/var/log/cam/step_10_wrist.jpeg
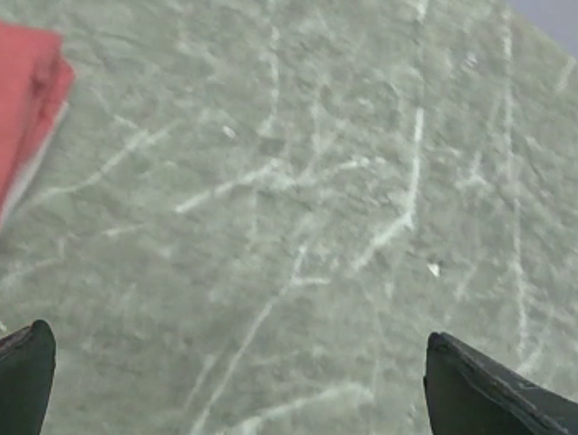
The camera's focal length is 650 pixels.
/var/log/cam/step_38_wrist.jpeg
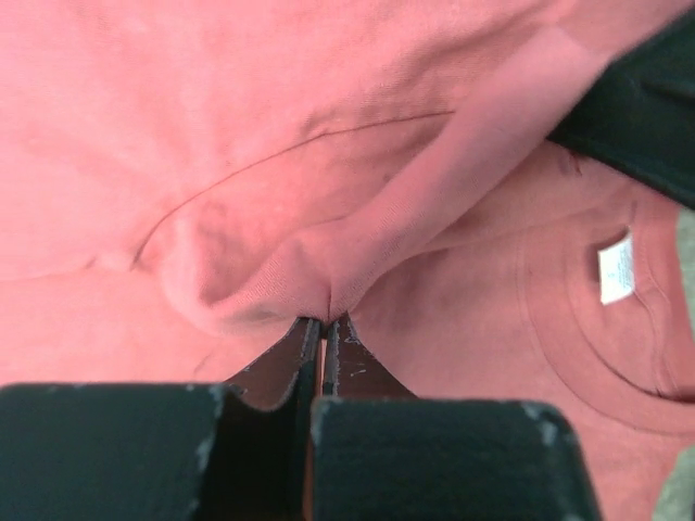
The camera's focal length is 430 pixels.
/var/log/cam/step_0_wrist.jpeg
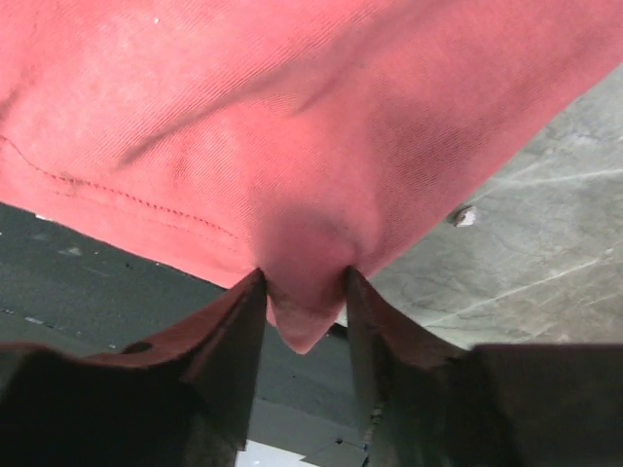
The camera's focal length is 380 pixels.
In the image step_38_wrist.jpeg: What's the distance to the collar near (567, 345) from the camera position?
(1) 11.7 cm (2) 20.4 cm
(2) 20.4 cm
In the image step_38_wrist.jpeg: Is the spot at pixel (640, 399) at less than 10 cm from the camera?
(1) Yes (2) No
(2) No
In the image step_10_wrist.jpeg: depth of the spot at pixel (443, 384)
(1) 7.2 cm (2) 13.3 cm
(2) 13.3 cm
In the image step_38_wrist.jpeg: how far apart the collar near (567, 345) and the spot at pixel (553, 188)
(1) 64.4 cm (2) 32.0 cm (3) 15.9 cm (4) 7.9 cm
(4) 7.9 cm
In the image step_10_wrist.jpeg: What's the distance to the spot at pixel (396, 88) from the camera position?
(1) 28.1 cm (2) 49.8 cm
(2) 49.8 cm
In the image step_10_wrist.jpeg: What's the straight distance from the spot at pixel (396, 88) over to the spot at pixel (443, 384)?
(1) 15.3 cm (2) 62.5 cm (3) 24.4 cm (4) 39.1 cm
(4) 39.1 cm
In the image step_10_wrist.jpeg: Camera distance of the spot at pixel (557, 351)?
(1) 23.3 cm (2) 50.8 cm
(2) 50.8 cm
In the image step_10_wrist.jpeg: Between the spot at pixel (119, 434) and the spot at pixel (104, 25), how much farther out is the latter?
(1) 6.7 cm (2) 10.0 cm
(1) 6.7 cm
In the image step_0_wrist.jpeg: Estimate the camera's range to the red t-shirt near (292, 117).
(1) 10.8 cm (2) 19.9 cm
(1) 10.8 cm
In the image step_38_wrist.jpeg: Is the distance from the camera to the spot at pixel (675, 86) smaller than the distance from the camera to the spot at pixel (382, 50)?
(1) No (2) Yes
(2) Yes
